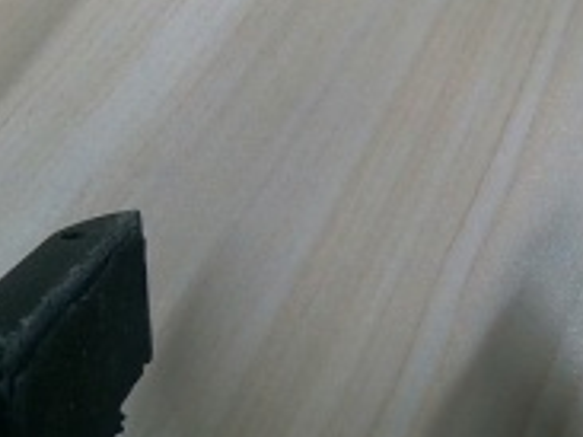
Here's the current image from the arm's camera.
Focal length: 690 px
What distance is the surface at [485, 314] from the camera at, in cm? Reply in plain English. The depth is 12.0cm.
Compute the depth of the surface at [224, 358] in camera coordinates. (in cm) Reply in plain English. About 11.7cm from the camera.
Find the depth of the surface at [355, 400]. (in cm) Reply in plain English. Estimated at 11.6cm.
Estimate how far from the lens the surface at [304, 14] is. (in cm) Reply in plain English. The depth is 13.4cm.
